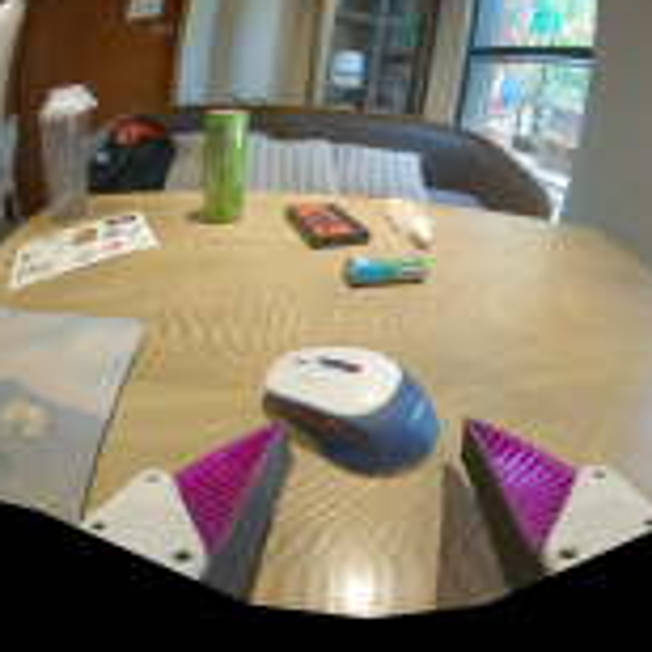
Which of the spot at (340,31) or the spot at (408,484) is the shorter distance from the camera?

spot at (408,484)

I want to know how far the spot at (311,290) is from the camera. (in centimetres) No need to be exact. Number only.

36

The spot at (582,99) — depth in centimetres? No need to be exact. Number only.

114

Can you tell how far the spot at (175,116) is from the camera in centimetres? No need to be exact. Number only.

133

